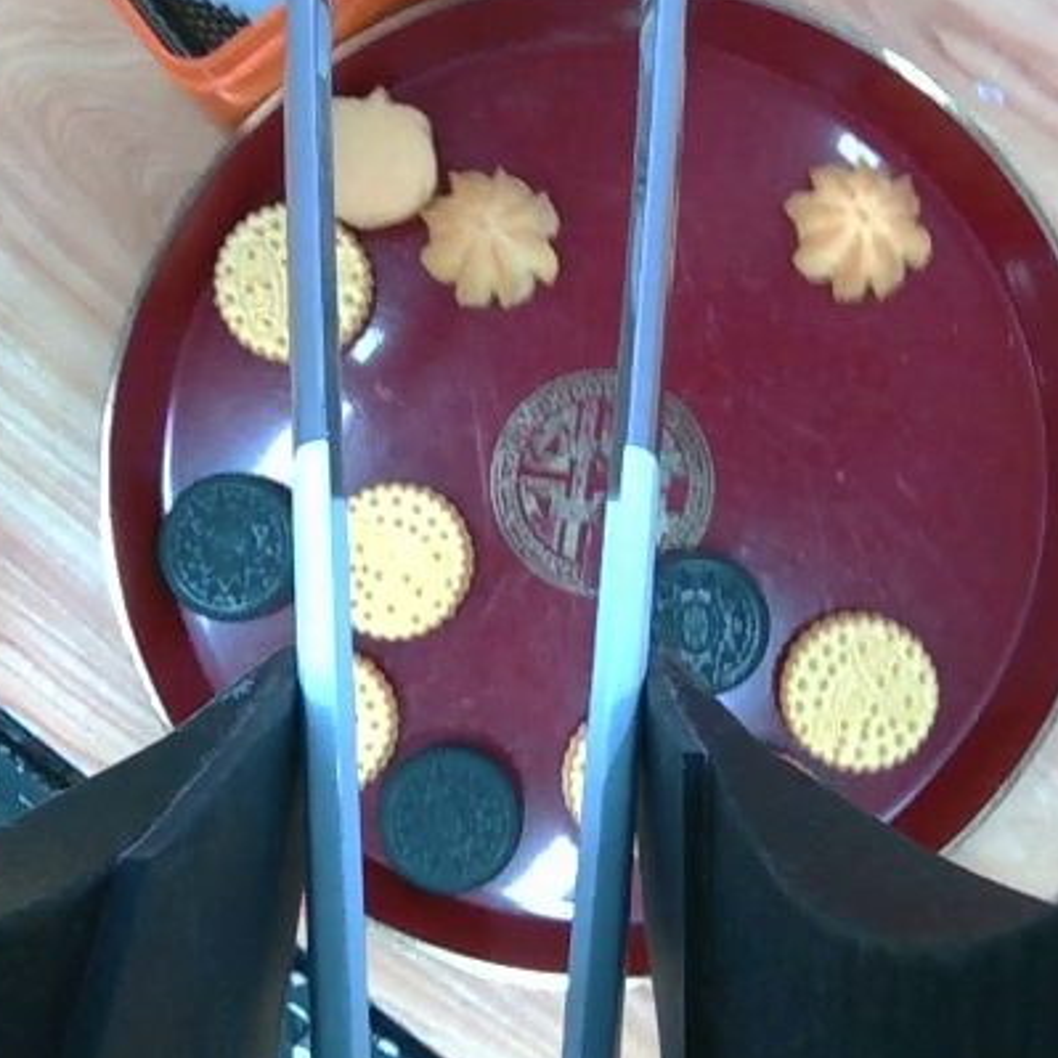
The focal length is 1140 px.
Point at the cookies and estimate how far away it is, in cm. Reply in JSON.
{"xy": [404, 560], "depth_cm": 35.1}
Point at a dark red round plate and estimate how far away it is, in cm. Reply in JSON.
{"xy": [977, 377], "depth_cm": 35.8}
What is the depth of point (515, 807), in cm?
35.2
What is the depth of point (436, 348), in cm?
36.0
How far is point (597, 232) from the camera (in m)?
0.359
